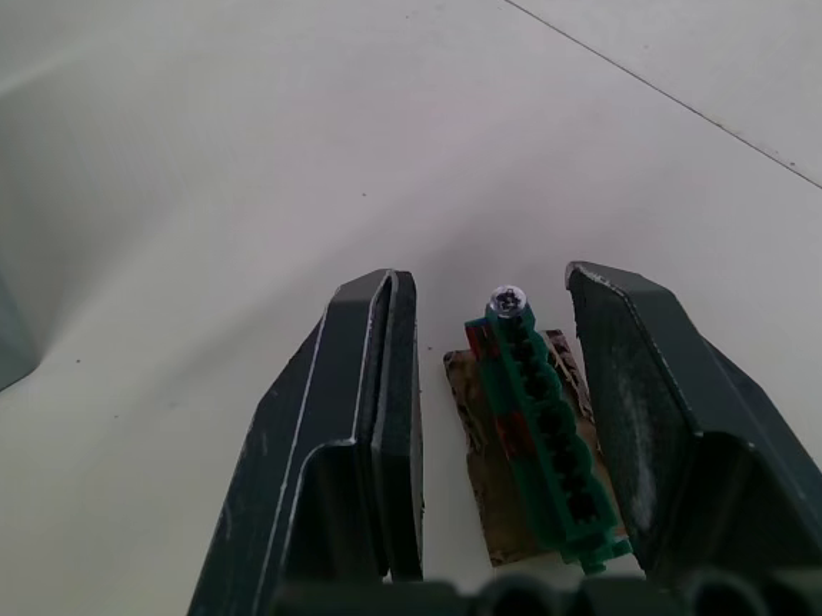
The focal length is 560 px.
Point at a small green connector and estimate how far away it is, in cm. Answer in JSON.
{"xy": [566, 502], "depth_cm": 9.1}
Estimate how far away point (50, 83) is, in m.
0.179
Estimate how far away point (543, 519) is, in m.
0.093
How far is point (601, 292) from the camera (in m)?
0.084
